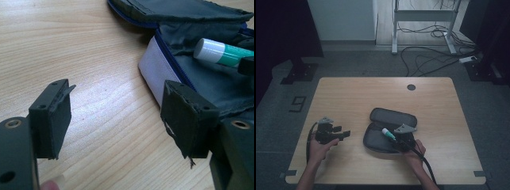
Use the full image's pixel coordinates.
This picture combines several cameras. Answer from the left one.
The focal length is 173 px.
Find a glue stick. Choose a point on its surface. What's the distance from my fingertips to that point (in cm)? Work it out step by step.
Where the fingertips would meet: at (113, 87), depth ≈ 10.8 cm
Glue stick: at (227, 54), depth ≈ 20.5 cm
Forward = object depth − fingertip depth = 20.5 − 10.8 = 9.7 cm
Right of the fingertips ≈ 14.1 cm
Down from the fingertips ≈ -4.5 cm
Distance = √(forward² + right² + down²) = √(9.7² + 14.1² + (-4.5)²) = 17.7 cm
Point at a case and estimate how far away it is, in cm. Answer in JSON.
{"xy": [191, 59], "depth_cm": 22.9}
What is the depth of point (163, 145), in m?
0.164
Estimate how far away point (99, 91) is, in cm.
17.1
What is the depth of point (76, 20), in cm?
20.8
